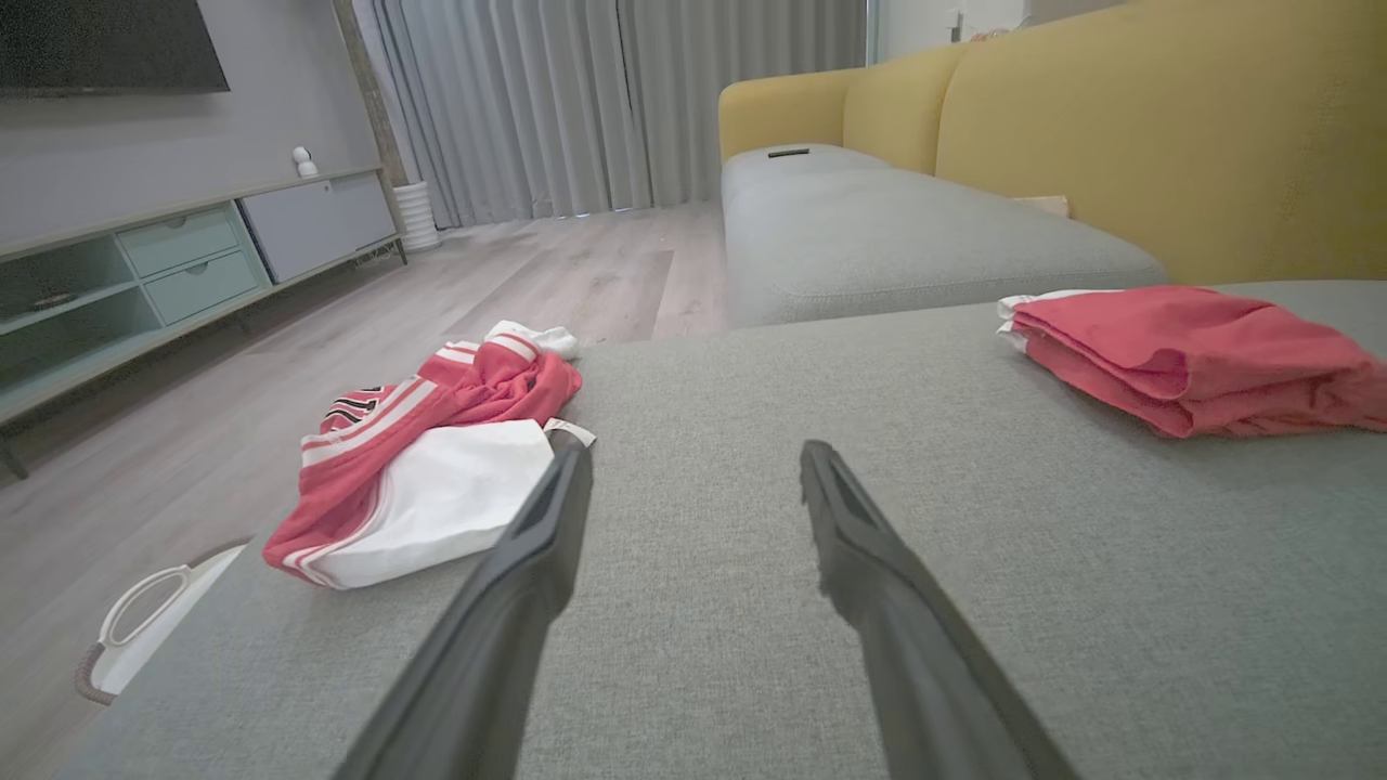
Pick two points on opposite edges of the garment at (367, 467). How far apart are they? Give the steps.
Actual size ≈ 20.3 cm
Edge pixels: (265, 546), (531, 342)
Size in the image = √((531 − 265)² + (546 − 342)²) = 335 px
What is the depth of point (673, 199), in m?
3.76
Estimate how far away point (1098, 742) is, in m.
0.17
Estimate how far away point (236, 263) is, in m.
1.83
